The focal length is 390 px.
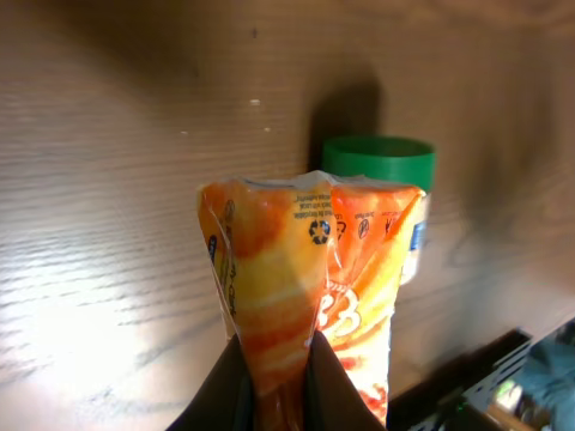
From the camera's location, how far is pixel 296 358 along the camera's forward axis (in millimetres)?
77

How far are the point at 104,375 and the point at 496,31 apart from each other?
1.234 feet

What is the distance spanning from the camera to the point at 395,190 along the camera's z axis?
0.101 m

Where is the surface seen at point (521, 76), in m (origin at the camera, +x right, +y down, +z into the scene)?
(0.212, -0.127, 0.361)

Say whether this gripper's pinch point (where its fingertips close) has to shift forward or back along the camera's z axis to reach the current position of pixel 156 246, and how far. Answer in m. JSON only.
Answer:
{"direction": "forward", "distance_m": 0.113}

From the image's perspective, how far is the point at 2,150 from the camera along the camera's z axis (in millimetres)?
154

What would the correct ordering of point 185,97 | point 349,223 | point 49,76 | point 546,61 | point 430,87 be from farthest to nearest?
point 546,61 → point 430,87 → point 185,97 → point 49,76 → point 349,223

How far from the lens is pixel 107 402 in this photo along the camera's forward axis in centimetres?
22.3

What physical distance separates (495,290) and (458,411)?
0.492 feet

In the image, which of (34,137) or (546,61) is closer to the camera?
(34,137)

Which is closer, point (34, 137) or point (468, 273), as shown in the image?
point (34, 137)

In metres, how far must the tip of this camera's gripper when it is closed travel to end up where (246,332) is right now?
0.022

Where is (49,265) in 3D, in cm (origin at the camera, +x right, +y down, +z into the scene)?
(-11.3, 2.4, 17.9)

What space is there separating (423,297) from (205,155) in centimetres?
28.3

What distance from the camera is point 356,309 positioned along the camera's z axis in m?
0.105

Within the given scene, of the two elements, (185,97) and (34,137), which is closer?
(34,137)

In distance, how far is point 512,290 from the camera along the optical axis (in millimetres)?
521

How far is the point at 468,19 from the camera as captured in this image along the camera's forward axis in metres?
0.294

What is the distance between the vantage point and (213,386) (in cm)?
6.6

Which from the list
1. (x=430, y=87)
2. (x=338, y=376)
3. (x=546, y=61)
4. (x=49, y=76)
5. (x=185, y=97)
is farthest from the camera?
(x=546, y=61)

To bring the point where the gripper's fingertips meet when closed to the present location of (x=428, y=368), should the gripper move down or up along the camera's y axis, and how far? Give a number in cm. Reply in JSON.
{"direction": "down", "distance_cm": 14.3}

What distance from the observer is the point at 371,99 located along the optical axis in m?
0.264

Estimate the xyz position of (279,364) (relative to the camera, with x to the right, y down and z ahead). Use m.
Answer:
(-0.002, 0.029, 0.076)

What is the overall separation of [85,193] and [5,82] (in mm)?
55

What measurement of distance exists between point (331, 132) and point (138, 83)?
0.124 meters

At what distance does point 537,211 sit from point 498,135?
16.5 centimetres

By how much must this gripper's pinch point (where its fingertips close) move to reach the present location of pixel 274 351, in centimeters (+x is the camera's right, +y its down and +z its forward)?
(0.3, -0.7, -1.9)
